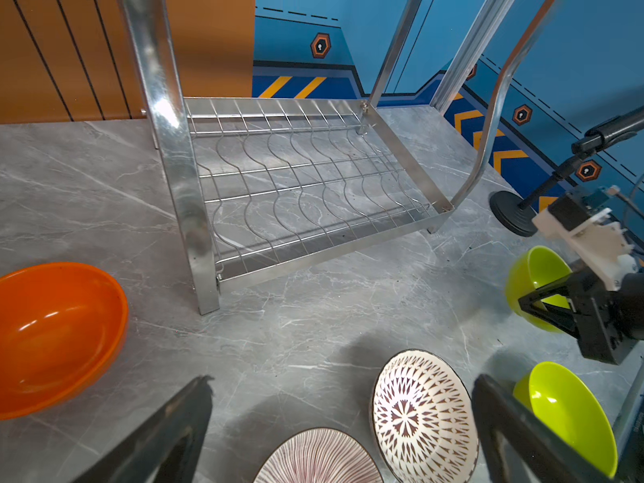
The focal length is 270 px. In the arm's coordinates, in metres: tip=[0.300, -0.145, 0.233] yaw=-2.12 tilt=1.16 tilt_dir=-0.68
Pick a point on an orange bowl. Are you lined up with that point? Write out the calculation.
Orange bowl: pixel (40, 334)
Going straight down, the gripper lands at: (273, 438)
Error right in the picture ≈ -0.207 m
Error up in the picture ≈ 0.061 m
Picture right, in the arm's axes = (cos(yaw), sin(yaw)) = (cos(-2.12), sin(-2.12)) = (-0.522, -0.853)
Picture up, in the arm's axes = (-sin(yaw), cos(yaw)) = (0.853, -0.522)
Move = error right * picture right + error up * picture up = -0.207 * (-0.522, -0.853) + 0.061 * (0.853, -0.522) = (0.160, 0.145) m
Goal = tip + move = (0.300, -0.145) + (0.160, 0.145) = (0.460, 0.000) m
Length of the move = sqrt(0.160^2 + 0.145^2) = 0.216 m
Lined up (within 0.02 m)? 0.216 >= 0.02, so no
